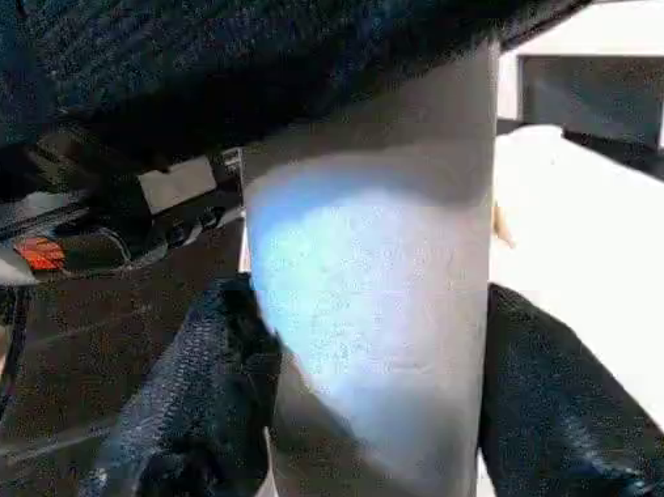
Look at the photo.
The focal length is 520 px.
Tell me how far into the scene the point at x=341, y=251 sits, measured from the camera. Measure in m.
0.072 m.

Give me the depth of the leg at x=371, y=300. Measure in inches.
2.9 in.

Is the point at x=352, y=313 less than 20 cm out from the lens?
Yes.

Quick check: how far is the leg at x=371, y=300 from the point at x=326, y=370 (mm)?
14 mm.

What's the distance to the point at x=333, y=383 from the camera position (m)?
0.079 m.

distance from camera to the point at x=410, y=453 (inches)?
3.2 in.

